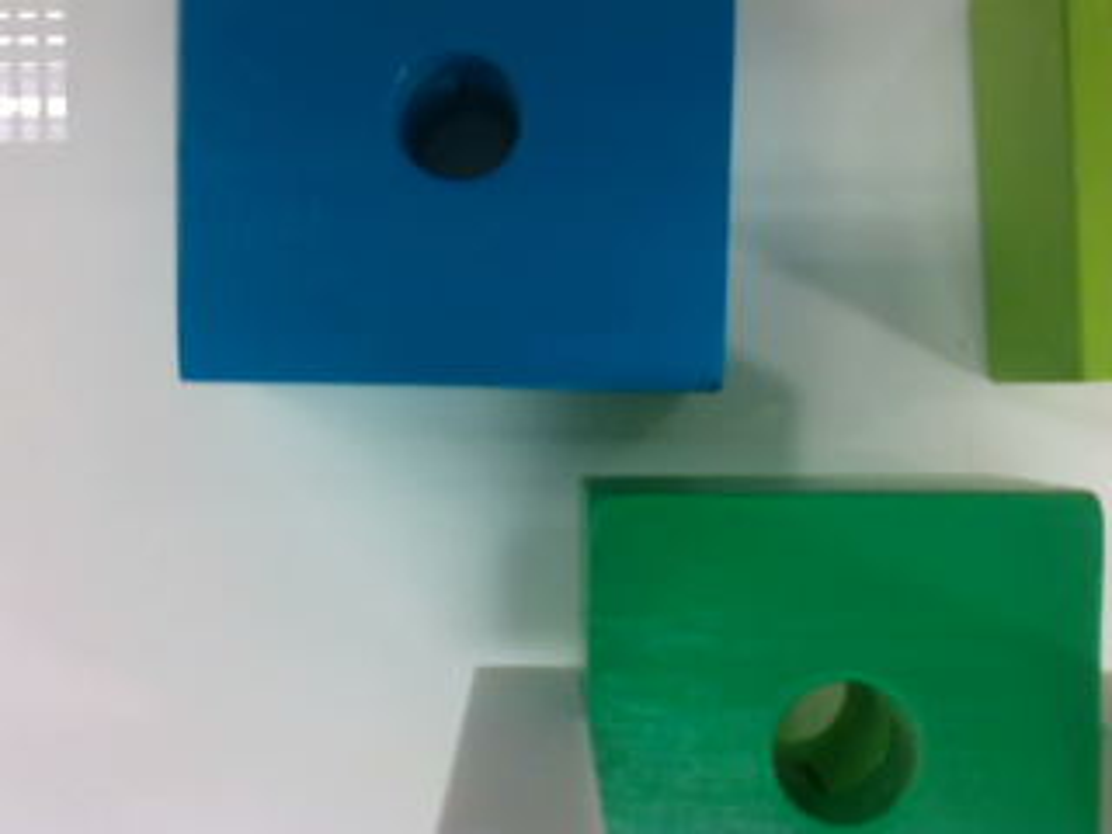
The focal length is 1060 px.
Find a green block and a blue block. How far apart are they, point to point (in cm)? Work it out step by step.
Green block: pixel (943, 599), depth ~ 11.8 cm
Blue block: pixel (356, 251), depth ~ 13.5 cm
Offset in the image plane ~ 8.0 cm
Depth offset = 13.5 - 11.8 = 1.7 cm
Total distance = sqrt(offset in the image plane**2 + depth offset**2) = sqrt(8.0**2 + 1.7**2) = 8.2 cm
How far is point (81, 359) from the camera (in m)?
0.164
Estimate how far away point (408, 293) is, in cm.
13.5
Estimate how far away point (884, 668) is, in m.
0.119
